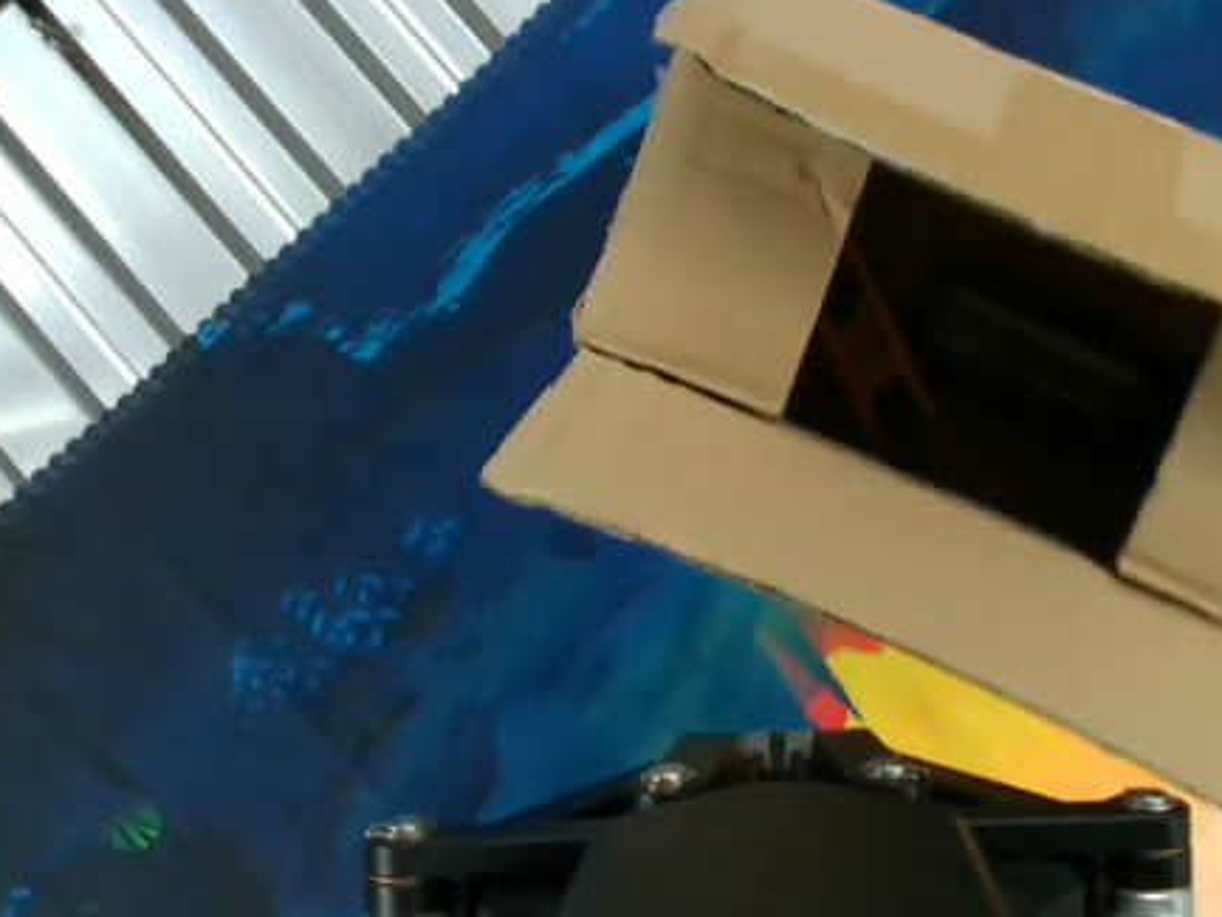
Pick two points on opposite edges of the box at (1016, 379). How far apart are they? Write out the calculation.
True size ≈ 14.3 cm
Edges: (904, 646), (1132, 108)
Size in pixels = √((1132 - 904)² + (646 - 108)²) = 584 px
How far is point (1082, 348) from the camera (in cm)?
42.7
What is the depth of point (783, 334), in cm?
32.5
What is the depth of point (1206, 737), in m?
0.284
